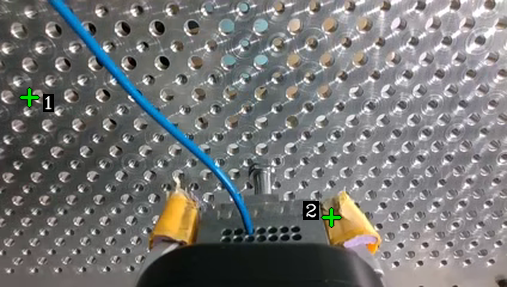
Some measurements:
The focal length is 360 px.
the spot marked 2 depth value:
13.0 centimetres.
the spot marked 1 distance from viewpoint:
22.9 centimetres.
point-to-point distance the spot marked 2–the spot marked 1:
20.6 centimetres.
